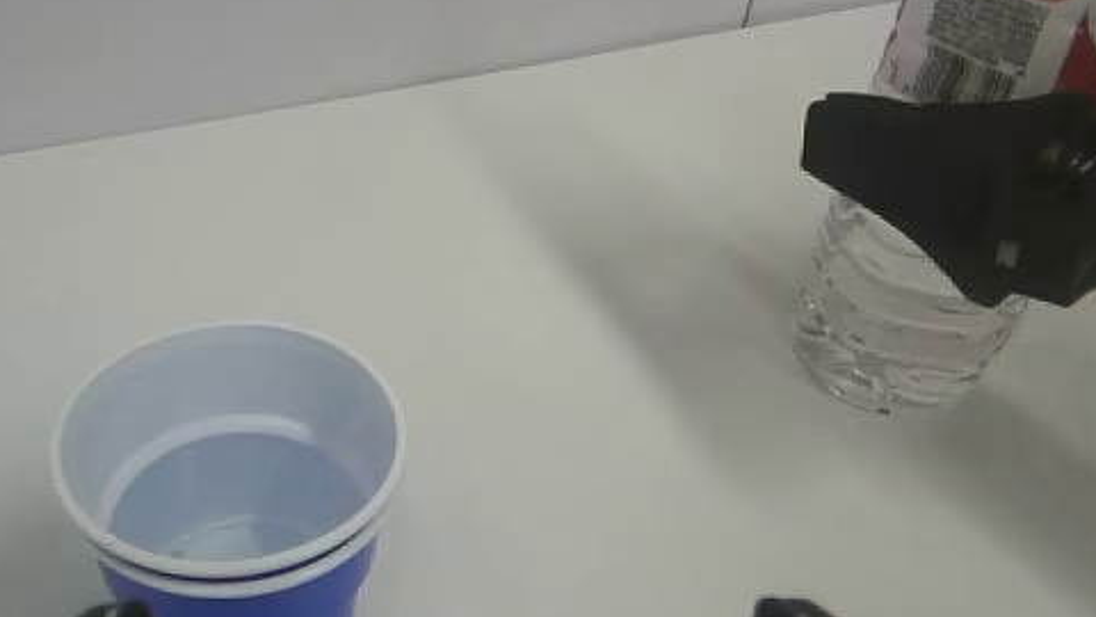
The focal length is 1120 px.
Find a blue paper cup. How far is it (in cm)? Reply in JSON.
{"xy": [231, 451], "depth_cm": 28.8}
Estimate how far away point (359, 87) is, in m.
0.50
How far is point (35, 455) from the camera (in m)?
0.34
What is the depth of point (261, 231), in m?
0.43
